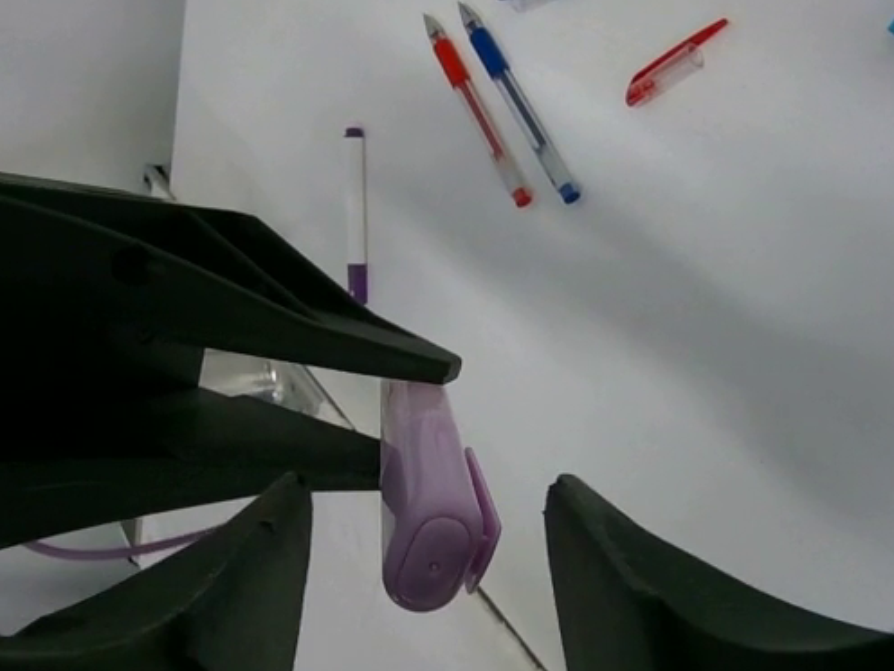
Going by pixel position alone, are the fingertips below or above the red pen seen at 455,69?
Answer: The fingertips appear below the red pen seen at 455,69 in the image.
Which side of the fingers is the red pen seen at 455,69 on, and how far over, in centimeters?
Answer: Something like 1.3 cm right.
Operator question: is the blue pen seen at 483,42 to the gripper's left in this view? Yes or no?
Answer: No
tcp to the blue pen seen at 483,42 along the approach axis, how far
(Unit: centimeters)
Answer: 30.3 cm along the approach axis.
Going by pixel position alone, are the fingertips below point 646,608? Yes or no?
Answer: No.
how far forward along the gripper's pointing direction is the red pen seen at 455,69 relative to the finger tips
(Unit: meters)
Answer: It's 0.313 m.
